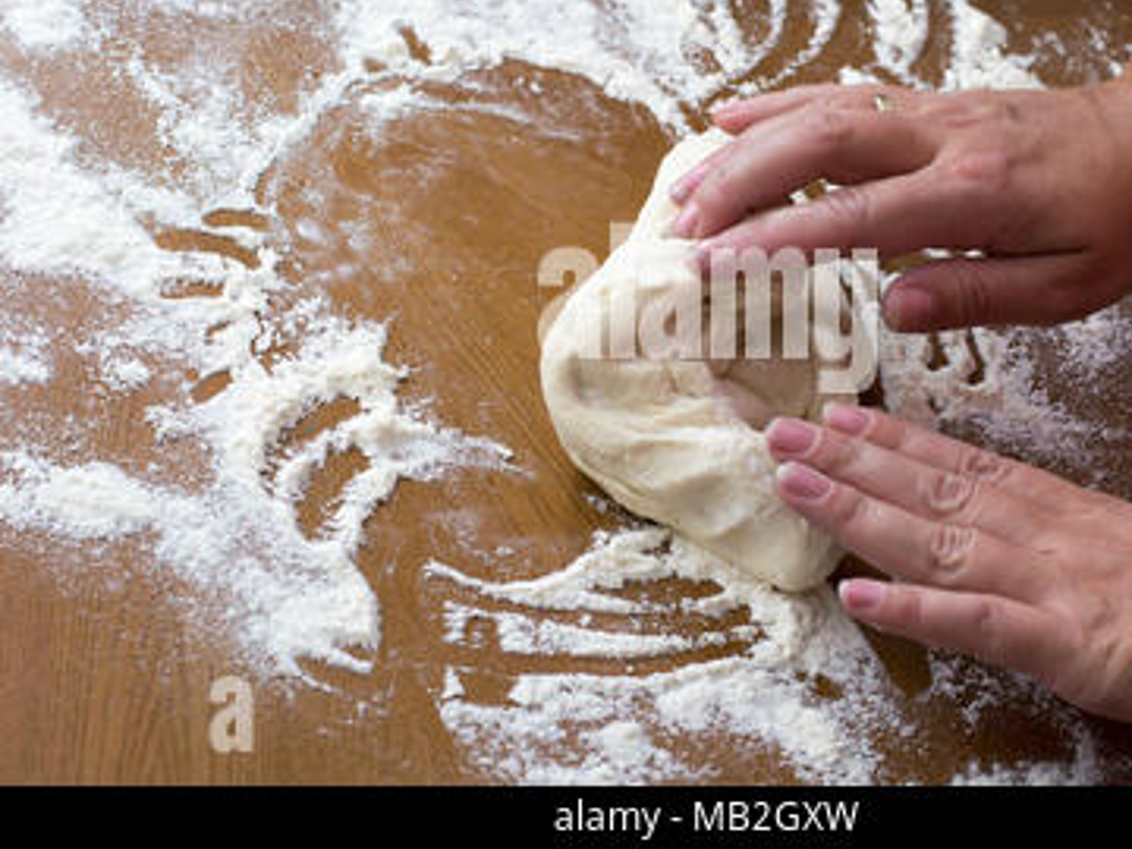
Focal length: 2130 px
Input: does the ball of dough located at [680, 404] sit further than 1 m away from the lens
Return a boolean.
Output: False
Input: does the spot at [404, 577] sit further than 0.9 m away from the lens
Return a boolean.
Output: False
Input: does the spot at [331, 504] sit further than 2 m away from the lens
Return a boolean.
Output: False
Input: does the spot at [331, 630] sit further than 0.8 m away from the lens
Return a boolean.
Output: False
